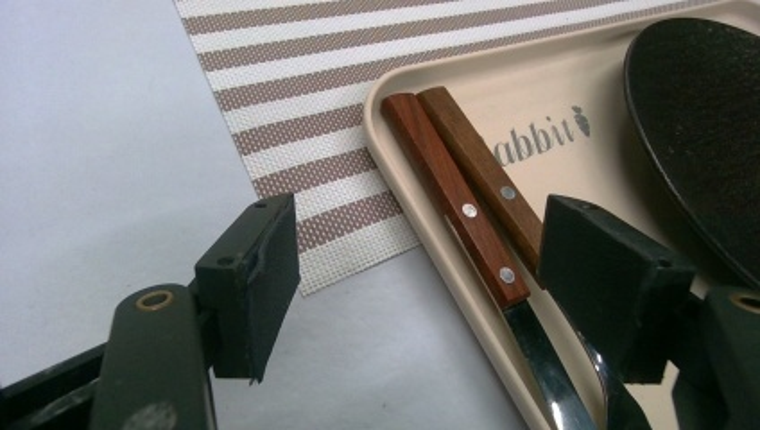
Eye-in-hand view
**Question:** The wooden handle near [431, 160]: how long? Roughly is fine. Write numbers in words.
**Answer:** ten centimetres

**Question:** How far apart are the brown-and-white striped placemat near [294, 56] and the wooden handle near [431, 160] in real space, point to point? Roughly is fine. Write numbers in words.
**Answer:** eight centimetres

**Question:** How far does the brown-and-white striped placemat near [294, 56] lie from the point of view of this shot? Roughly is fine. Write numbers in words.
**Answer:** eighteen centimetres

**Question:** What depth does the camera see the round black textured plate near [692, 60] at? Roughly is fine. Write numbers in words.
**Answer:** twenty-three centimetres

